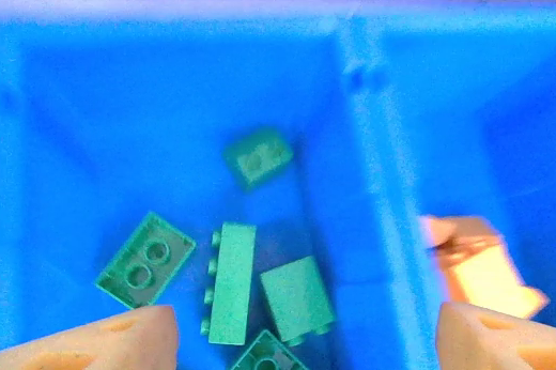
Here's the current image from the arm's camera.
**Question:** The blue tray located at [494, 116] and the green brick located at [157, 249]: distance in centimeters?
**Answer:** Best guess: 25.2 cm.

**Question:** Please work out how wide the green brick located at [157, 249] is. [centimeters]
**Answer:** Approximately 3.1 cm.

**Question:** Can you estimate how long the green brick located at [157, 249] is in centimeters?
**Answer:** Maybe 4.7 cm.

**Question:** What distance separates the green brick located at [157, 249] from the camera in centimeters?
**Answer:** 23.8 cm.

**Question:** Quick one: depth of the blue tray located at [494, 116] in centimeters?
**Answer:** The depth is 31.1 cm.

